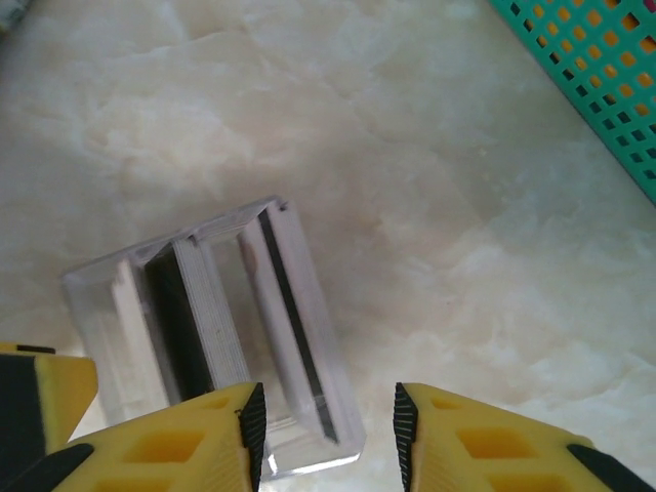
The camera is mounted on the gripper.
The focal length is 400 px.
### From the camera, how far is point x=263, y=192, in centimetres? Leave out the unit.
21.6

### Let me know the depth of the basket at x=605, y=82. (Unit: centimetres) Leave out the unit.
18.1

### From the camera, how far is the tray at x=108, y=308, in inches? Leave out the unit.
8.3

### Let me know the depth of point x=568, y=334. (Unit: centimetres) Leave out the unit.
21.2

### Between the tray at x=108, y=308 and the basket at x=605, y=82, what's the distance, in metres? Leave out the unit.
0.265

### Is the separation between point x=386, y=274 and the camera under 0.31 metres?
yes

